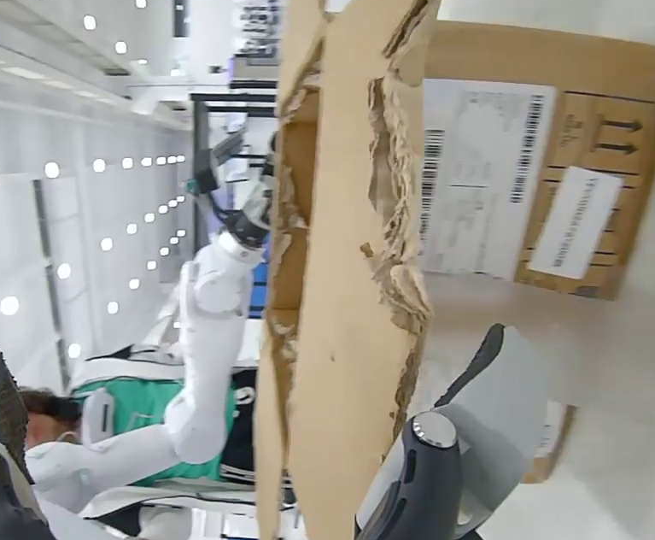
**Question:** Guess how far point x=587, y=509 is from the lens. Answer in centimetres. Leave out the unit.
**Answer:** 23

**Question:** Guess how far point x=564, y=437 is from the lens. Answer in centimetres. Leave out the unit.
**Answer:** 25

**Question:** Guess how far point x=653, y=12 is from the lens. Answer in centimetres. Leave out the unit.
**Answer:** 21

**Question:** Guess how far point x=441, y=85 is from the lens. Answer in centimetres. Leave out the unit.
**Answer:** 21

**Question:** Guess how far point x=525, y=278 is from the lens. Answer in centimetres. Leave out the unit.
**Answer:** 23

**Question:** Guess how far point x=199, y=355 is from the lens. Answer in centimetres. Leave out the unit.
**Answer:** 64

